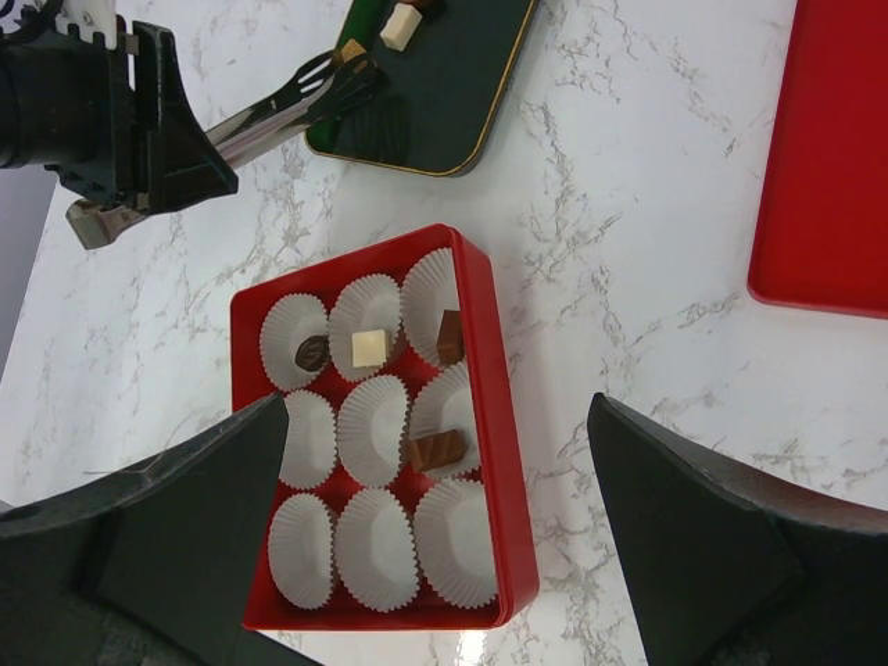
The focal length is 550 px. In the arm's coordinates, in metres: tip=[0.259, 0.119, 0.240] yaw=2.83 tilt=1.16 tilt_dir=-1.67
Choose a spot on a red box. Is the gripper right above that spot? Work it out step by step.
Red box: pixel (393, 257)
Spot straight below the gripper: (597, 443)
Error right in the picture ~ -0.129 m
Error up in the picture ~ 0.136 m
Picture right, in the arm's axes = (cos(yaw), sin(yaw)) = (cos(2.83), sin(2.83)) = (-0.952, 0.307)
Picture up, in the arm's axes = (-sin(yaw), cos(yaw)) = (-0.307, -0.952)
Move = error right * picture right + error up * picture up = -0.129 * (-0.952, 0.307) + 0.136 * (-0.307, -0.952) = (0.081, -0.169) m
New position = tip + move = (0.259, 0.119) + (0.081, -0.169) = (0.340, -0.050) m
Length of the move = sqrt(0.081**2 + (-0.169)**2) = 0.187 m
Lined up (within 0.02 m)? 0.187 >= 0.02, so no
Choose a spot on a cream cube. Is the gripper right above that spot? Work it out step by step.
Cream cube: pixel (368, 343)
Spot straight below the gripper: (597, 443)
Error right in the picture ~ -0.162 m
Error up in the picture ~ 0.080 m
Picture right, in the arm's axes = (cos(yaw), sin(yaw)) = (cos(2.83), sin(2.83)) = (-0.952, 0.307)
Picture up, in the arm's axes = (-sin(yaw), cos(yaw)) = (-0.307, -0.952)
Move = error right * picture right + error up * picture up = -0.162 * (-0.952, 0.307) + 0.080 * (-0.307, -0.952) = (0.130, -0.126) m
New position = tip + move = (0.259, 0.119) + (0.130, -0.126) = (0.389, -0.007) m
Length of the move = sqrt(0.130**2 + (-0.126)**2) = 0.181 m
Lined up (within 0.02 m)? 0.181 >= 0.02, so no
